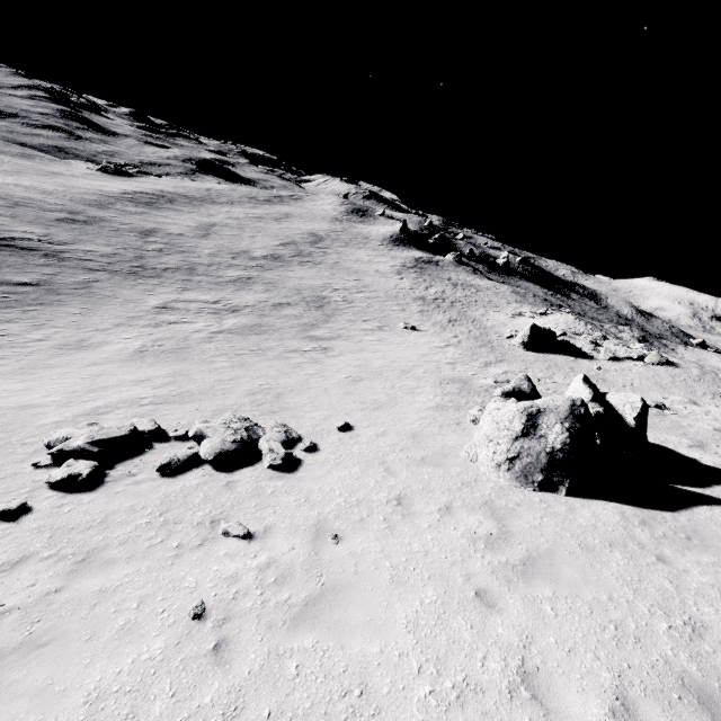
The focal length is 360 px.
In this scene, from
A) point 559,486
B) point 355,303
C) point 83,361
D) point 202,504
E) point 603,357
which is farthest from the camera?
point 355,303

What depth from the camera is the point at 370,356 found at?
2345 centimetres

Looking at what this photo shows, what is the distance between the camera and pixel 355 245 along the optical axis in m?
70.8

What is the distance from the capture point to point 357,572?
6.52m

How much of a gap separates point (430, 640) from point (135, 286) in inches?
1278

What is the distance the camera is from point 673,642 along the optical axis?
5.52 m

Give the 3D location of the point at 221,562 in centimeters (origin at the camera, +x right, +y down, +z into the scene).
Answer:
(-254, 369, 658)

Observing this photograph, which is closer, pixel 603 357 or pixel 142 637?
pixel 142 637

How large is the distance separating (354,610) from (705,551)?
772 cm

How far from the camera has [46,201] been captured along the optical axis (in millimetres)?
45531

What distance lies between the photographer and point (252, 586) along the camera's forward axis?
20.1 feet

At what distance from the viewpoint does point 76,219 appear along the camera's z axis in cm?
4222

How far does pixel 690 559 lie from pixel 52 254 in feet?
138

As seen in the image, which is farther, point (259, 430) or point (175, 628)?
point (259, 430)

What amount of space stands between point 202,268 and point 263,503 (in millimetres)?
36525

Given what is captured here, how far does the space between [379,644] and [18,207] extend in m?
54.4

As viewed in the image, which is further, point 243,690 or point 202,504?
point 202,504

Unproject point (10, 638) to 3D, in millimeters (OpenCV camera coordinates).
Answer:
(-4901, 3891, 5051)

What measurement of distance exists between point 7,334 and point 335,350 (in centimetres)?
1715

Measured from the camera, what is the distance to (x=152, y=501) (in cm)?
816

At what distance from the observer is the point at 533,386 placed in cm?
1234

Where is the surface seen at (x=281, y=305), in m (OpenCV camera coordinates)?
(-7.65, -5.26, 34.72)

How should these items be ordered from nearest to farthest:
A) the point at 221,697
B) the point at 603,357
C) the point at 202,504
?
the point at 221,697 → the point at 202,504 → the point at 603,357
